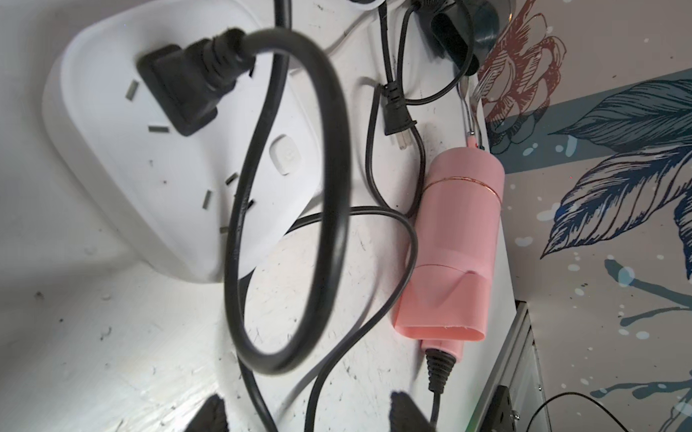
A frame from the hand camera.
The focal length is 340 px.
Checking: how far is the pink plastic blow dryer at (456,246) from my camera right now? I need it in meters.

0.262

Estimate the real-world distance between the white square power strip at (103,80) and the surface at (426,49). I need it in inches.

14.1

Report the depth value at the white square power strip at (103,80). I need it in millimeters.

96

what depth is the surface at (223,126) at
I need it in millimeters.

130

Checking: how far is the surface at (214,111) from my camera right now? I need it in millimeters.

123

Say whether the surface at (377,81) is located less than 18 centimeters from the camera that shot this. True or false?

false

